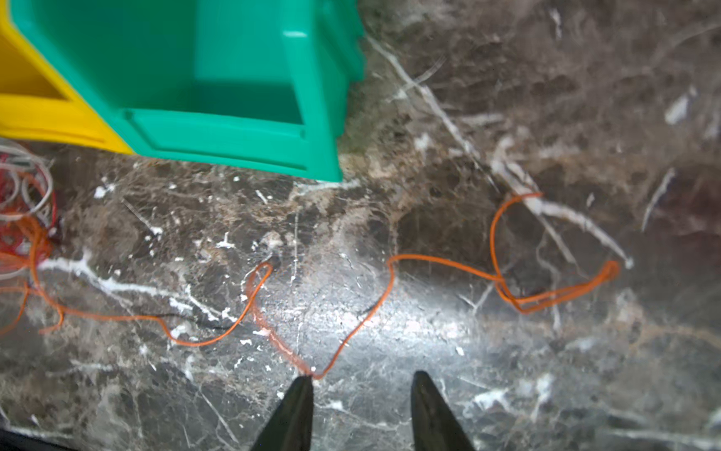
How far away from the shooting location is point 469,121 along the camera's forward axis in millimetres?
147

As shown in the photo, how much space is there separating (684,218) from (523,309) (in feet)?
0.27

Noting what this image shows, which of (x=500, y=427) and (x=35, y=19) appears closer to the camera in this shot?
(x=35, y=19)

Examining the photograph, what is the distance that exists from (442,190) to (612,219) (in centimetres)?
8.2

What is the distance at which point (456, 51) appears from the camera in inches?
5.69

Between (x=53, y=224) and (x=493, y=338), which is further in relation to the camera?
(x=53, y=224)

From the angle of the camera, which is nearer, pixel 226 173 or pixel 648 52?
pixel 648 52

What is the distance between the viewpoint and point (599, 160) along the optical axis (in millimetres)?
135

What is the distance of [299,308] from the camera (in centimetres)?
18.3

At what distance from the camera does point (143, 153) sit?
0.15 m

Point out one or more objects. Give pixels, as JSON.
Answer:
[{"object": "long orange cable", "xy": [438, 259]}]

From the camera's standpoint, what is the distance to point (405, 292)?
0.541ft

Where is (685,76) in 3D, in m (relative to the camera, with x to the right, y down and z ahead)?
(0.145, -0.062, 0.124)

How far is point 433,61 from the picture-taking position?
148mm

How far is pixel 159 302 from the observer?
209 millimetres

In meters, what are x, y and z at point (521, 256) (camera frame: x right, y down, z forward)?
(0.086, 0.015, 0.148)

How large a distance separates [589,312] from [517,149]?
87 millimetres

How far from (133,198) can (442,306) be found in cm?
22.5
